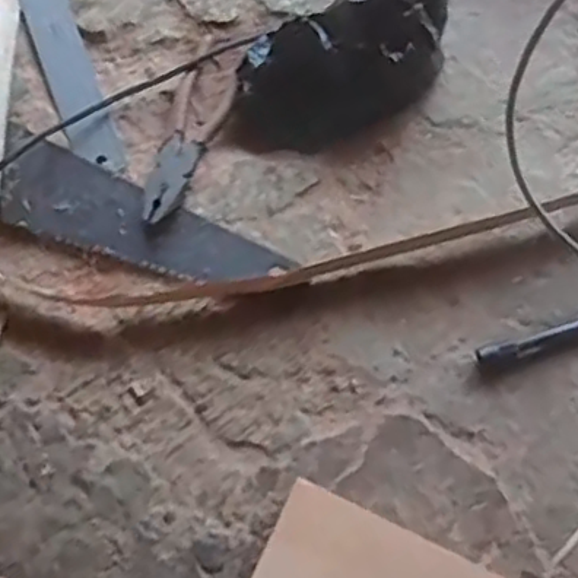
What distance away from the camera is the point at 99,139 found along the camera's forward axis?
682 mm

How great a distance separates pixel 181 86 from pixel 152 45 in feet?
0.20

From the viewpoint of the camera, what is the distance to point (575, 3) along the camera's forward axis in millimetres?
707

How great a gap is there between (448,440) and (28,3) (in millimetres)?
535

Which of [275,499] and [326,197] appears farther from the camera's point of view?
[326,197]

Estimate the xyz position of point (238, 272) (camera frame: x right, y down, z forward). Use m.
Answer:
(-0.038, -0.014, 0.623)

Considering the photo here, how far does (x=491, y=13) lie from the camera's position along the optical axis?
70.9 centimetres

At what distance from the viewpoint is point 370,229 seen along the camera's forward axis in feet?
2.08

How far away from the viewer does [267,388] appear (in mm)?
597

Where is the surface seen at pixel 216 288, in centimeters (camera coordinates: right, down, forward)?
(-5.4, -0.2, 61.4)

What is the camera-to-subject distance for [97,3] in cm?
74.4

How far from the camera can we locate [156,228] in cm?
64.2

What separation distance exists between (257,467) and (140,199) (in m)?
0.23

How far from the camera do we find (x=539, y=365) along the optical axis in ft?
1.95

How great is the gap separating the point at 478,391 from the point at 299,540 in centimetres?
16.3

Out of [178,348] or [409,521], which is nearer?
[409,521]

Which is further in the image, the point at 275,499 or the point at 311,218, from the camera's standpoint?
the point at 311,218

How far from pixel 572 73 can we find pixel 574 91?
0.02m

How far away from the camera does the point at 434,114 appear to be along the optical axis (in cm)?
67.5

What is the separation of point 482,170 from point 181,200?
24.0cm

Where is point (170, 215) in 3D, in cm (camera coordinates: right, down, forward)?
(-9.4, -5.9, 64.5)
